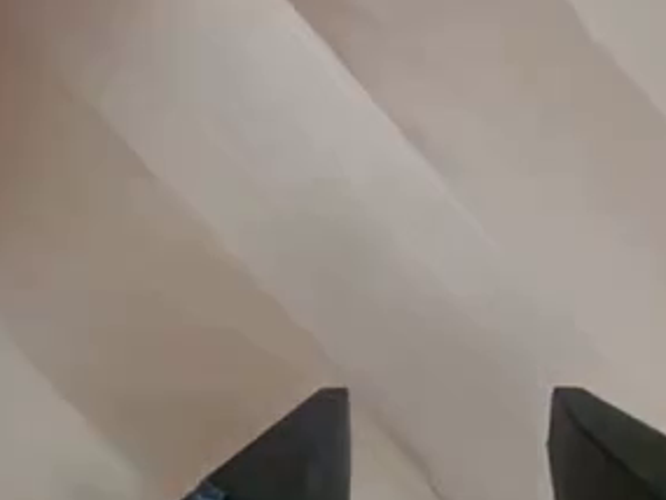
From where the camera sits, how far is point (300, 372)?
171 millimetres

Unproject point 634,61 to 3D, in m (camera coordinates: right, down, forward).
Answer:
(0.070, -0.044, 0.175)

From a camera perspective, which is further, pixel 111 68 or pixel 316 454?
pixel 111 68

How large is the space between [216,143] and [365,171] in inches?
1.33

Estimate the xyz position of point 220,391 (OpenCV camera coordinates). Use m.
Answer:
(-0.025, 0.032, 0.171)

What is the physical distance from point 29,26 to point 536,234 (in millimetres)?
121

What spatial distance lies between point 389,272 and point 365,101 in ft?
0.127

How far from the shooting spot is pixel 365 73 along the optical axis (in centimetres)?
17.4

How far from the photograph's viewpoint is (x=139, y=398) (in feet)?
0.560

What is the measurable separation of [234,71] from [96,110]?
0.103 feet

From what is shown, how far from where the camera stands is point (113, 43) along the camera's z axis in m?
0.174

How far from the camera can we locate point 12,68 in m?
0.173

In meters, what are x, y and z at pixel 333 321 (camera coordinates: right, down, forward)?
(0.000, 0.016, 0.172)

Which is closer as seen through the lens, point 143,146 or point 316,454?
point 316,454

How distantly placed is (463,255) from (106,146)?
0.083 m

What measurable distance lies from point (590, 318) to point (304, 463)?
0.371ft

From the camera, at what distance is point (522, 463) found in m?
0.171

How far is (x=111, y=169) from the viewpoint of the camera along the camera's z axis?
0.173 meters

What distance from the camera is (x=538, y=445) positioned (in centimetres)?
17.1

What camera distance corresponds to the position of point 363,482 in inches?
6.71

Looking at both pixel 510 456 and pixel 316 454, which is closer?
pixel 316 454
